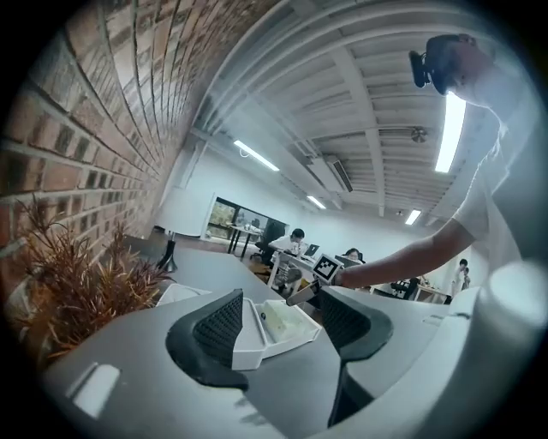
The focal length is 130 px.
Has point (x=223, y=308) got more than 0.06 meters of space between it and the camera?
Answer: yes
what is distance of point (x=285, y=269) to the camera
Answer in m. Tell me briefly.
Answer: The distance between the lens and point (x=285, y=269) is 2.013 meters.
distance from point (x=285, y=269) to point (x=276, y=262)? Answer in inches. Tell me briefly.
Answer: Point (x=285, y=269) and point (x=276, y=262) sit about 8.2 inches from each other.
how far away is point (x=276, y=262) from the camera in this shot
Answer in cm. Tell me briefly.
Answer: Point (x=276, y=262) has a depth from the camera of 194.6 centimeters.
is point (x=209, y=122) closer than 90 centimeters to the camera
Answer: no
